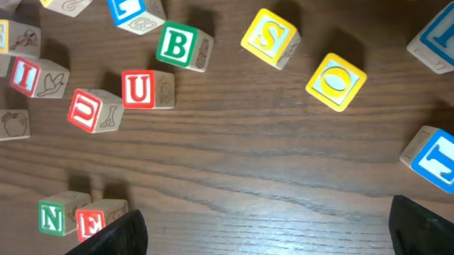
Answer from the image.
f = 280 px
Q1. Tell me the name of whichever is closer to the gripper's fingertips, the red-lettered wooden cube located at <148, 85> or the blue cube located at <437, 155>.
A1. blue cube

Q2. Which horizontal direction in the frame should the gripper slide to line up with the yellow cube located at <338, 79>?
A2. right

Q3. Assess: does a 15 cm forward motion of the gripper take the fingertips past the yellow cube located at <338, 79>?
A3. Yes

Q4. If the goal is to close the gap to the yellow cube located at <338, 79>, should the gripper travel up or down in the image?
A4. up

